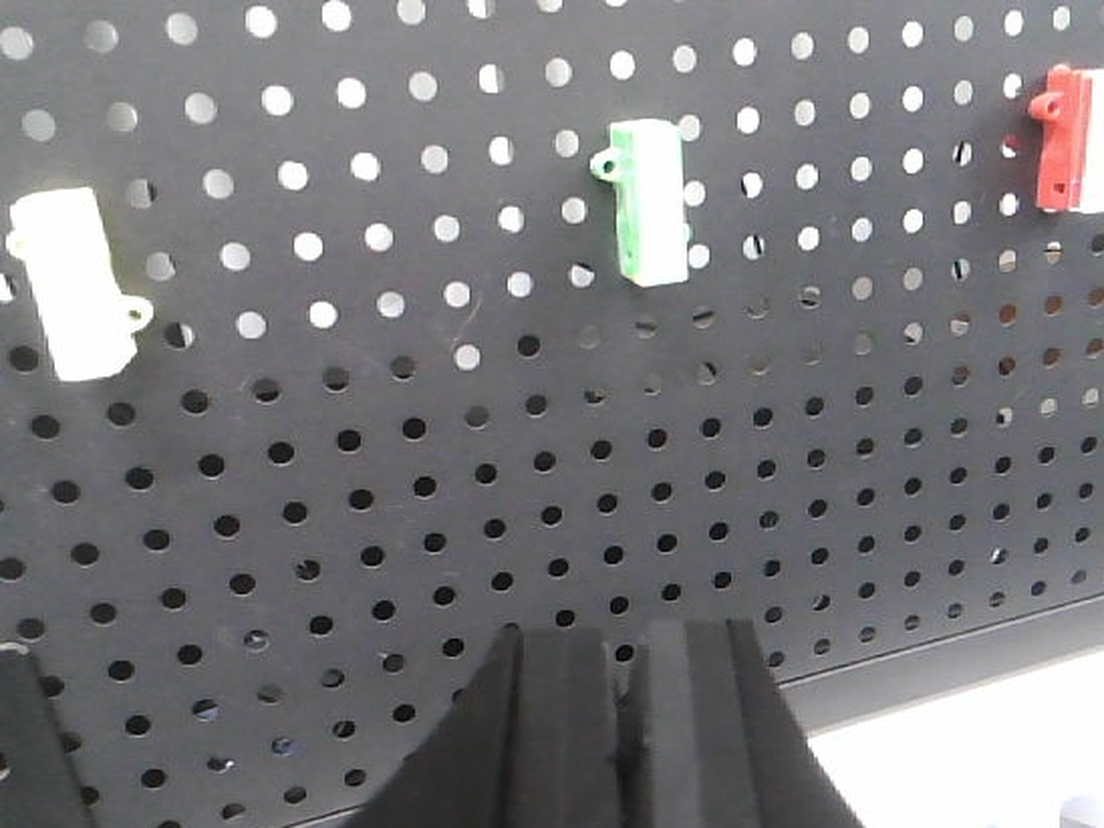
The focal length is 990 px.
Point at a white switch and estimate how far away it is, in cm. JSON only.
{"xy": [73, 285], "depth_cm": 20.8}
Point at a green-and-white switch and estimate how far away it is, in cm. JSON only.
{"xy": [649, 200], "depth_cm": 24.0}
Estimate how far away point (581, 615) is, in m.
0.28
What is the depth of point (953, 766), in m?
0.32
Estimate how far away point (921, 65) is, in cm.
27.3
